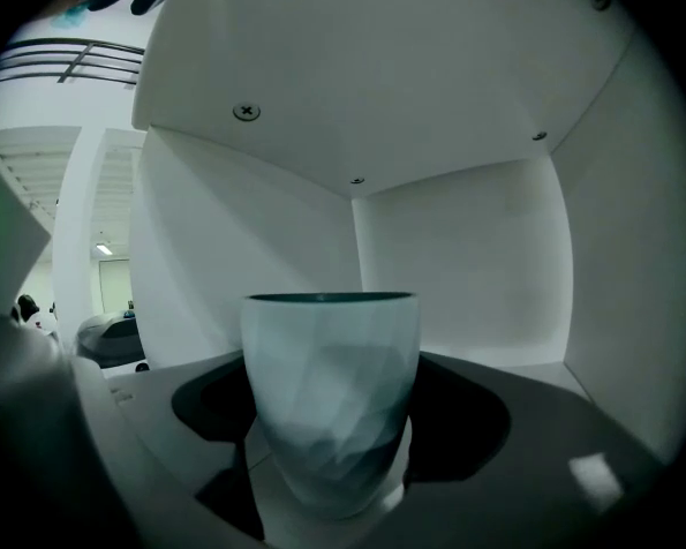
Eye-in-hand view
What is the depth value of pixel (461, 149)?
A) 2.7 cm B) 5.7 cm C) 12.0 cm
C)
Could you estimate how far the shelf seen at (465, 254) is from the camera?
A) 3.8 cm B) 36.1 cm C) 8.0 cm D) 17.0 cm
D)
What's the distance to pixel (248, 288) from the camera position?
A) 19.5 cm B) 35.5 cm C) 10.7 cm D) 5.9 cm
C)
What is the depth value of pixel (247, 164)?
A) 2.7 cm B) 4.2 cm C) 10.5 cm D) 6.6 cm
C)
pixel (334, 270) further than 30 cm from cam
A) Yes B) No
B)
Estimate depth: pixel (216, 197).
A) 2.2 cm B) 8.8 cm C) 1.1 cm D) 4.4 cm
B)
